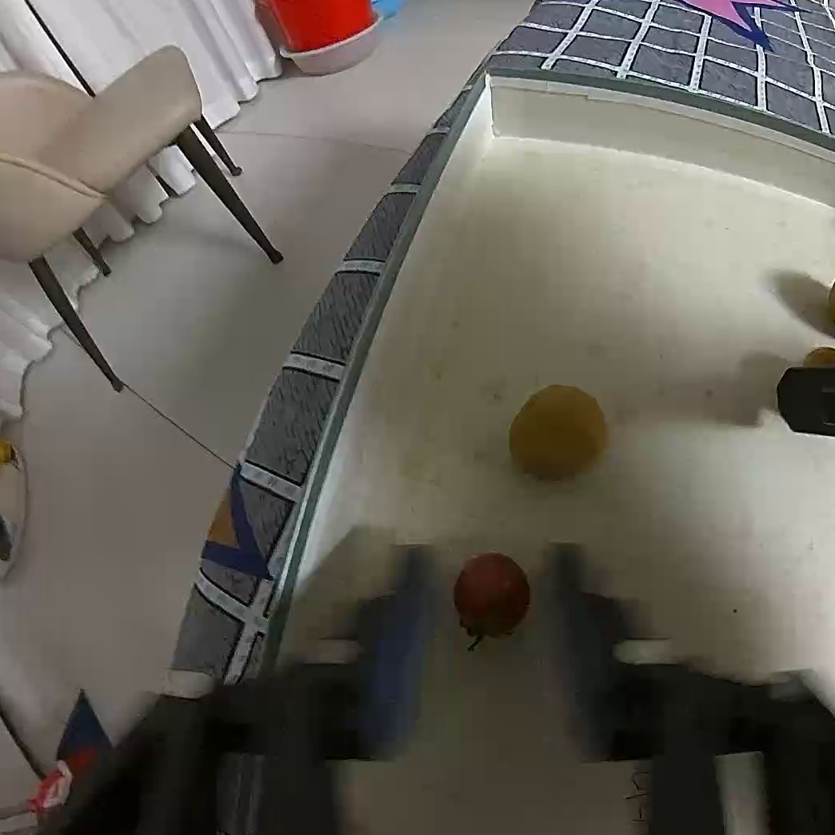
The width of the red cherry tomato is 0.019m.
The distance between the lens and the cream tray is 0.165m.
